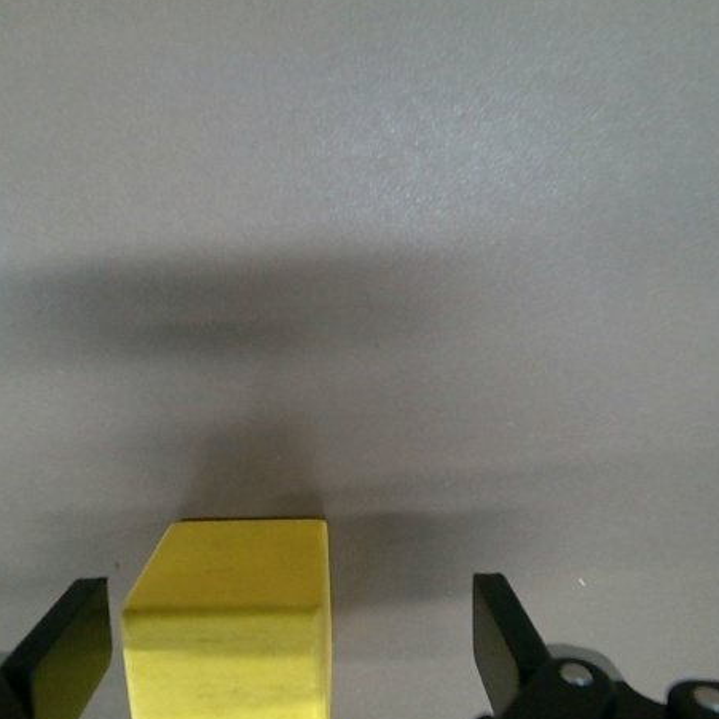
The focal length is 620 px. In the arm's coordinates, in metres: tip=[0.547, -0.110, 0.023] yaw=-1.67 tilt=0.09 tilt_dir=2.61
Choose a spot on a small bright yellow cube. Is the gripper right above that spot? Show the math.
Small bright yellow cube: pixel (233, 628)
Going straight down, the gripper lands at: (291, 587)
Gap right in the image ~ -0.012 m
Gap up in the image ~ 0.001 m
Image right, in the arm's axes = (cos(yaw), sin(yaw)) = (cos(-1.67), sin(-1.67)) = (-0.099, -0.995)
Image up, in the arm's axes = (-sin(yaw), cos(yaw)) = (0.995, -0.099)
Move = gap right * image right + gap up * image up = -0.012 * (-0.099, -0.995) + 0.001 * (0.995, -0.099) = (0.002, 0.012) m
New position = tip + move = (0.547, -0.110) + (0.002, 0.012) = (0.549, -0.098) m
Distance to move = sqrt(0.002**2 + 0.012**2) = 0.012 m
Lined up (within 0.02 m)? 0.012 < 0.02, so yes
